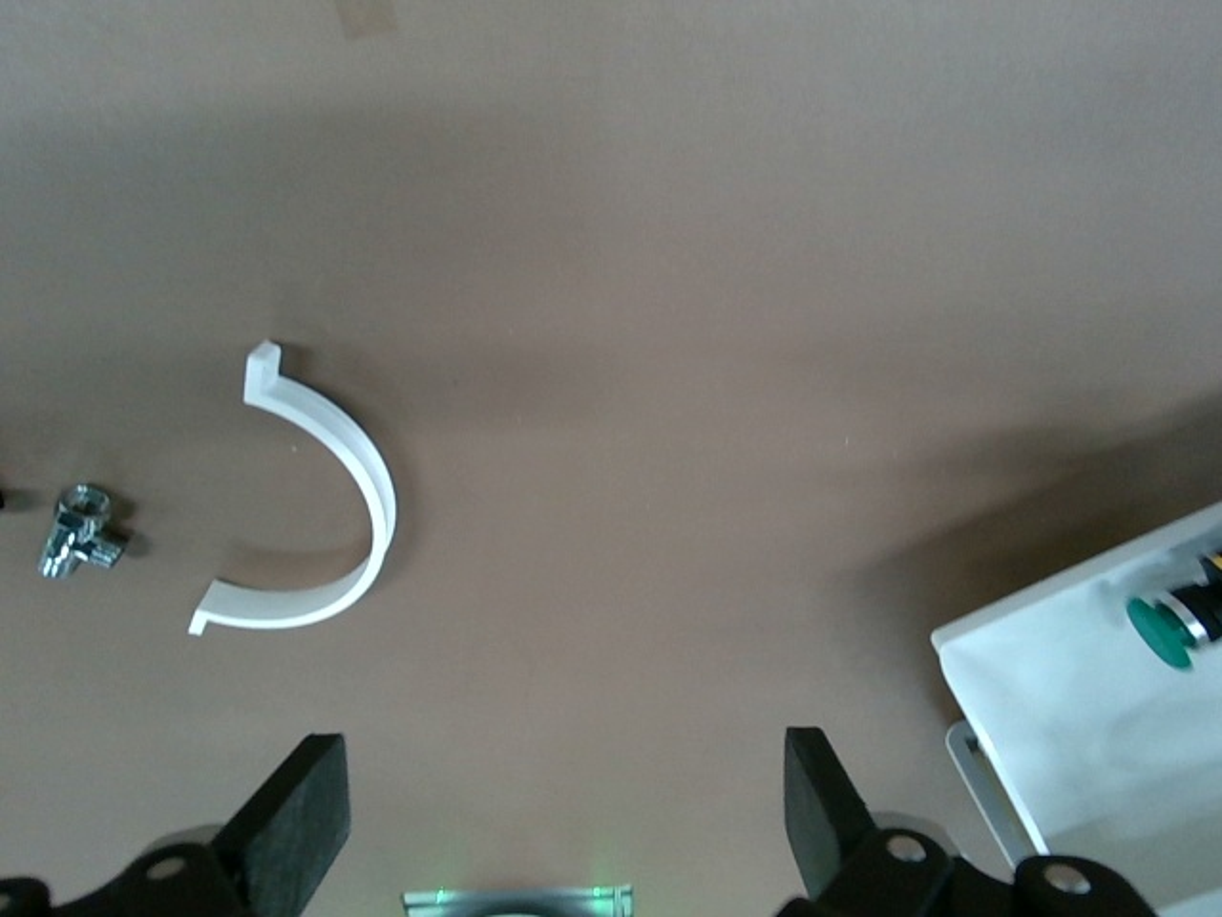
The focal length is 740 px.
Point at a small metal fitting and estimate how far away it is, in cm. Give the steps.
Location: (79, 532)
Edge pixels: (84, 484), (84, 562)
Span in the image = 562 − 484 = 78 px
Real span ≈ 4.6 cm
Depth = focal length × real span / span in the image = 740 × 4.6 / 78 = 43.6 cm
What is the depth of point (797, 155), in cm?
33.8
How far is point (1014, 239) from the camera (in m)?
0.360
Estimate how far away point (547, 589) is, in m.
0.461
